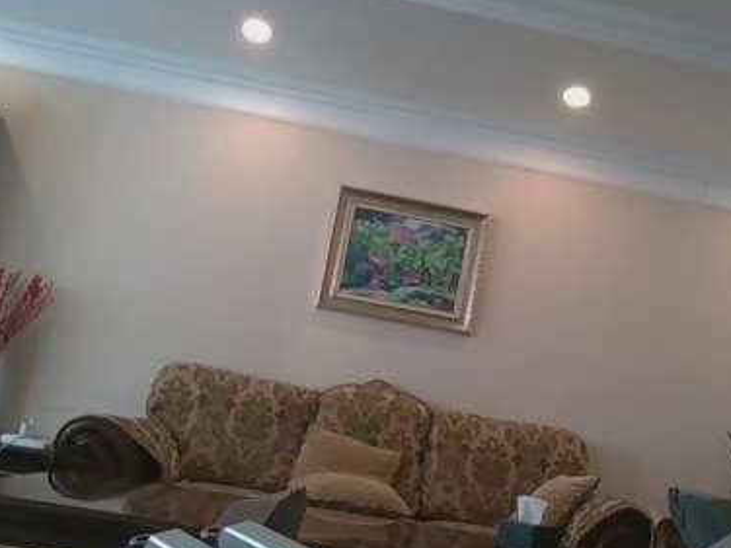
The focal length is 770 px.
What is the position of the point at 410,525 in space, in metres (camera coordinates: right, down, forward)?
(0.140, 0.786, 2.331)

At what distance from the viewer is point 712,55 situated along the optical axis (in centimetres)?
314.3

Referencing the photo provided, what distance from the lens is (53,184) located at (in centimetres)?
405.7

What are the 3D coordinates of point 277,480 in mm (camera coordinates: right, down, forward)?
(-354, 847, 3120)

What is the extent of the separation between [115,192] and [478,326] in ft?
6.441

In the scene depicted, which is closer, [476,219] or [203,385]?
[203,385]

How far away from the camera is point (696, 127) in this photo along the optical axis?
3.688 metres

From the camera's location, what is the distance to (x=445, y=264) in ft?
13.046

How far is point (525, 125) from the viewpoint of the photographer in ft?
13.439

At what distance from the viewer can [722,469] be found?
12.263ft

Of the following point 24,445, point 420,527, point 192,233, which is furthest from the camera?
point 192,233

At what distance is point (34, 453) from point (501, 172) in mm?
2586

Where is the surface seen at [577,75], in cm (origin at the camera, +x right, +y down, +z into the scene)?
(97.3, -90.8, 346.3)

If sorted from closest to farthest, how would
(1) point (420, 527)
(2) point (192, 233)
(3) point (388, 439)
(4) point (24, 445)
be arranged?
(1) point (420, 527) → (4) point (24, 445) → (3) point (388, 439) → (2) point (192, 233)

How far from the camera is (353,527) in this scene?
2080 millimetres

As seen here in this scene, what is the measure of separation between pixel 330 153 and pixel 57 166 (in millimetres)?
1369

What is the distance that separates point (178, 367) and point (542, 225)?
198.1 centimetres

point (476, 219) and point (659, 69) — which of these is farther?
point (476, 219)

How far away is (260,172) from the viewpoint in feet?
13.407

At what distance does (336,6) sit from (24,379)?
89.99 inches

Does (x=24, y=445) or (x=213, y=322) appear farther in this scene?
(x=213, y=322)

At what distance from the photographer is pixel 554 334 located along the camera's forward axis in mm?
3905

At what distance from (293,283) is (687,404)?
7.049 ft
